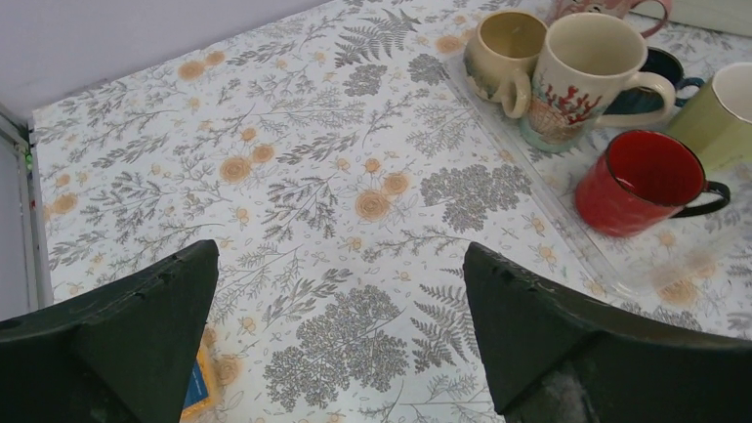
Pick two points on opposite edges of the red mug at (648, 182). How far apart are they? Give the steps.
Physical span ≈ 9.4 cm
Opposite edges: (633, 130), (659, 221)
Span in the image = sqrt((659 - 633)^2 + (221 - 130)^2) = 95 px
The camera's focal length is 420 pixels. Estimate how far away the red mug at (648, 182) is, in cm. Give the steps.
Distance = focal length * physical span / span in the image = 420 * 9.4 / 95 = 41.6 cm
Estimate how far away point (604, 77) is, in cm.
39.2
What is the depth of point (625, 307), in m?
0.423
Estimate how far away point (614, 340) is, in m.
0.067
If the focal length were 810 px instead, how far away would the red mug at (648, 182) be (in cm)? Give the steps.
Distance = focal length * physical span / span in the image = 810 * 9.4 / 95 = 80.1 cm
